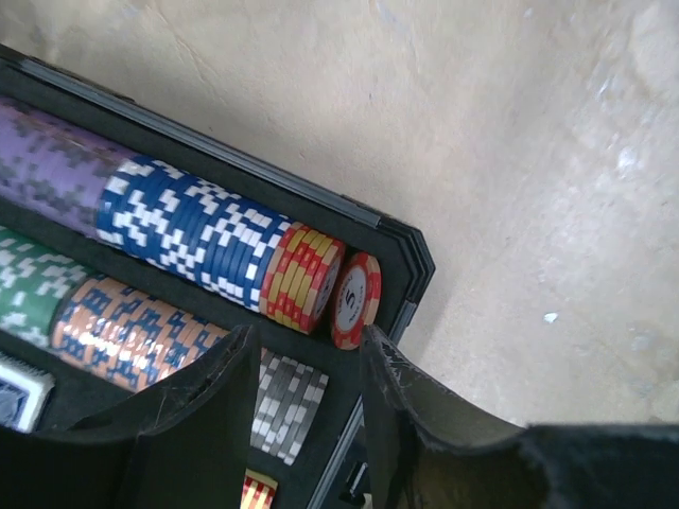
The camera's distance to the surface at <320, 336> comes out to 18.2 centimetres.
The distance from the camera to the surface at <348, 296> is 17.7 centimetres.
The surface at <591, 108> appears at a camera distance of 21.3 centimetres.
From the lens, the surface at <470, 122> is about 21.8 centimetres away.
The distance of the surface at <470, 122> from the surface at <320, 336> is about 12.3 centimetres.
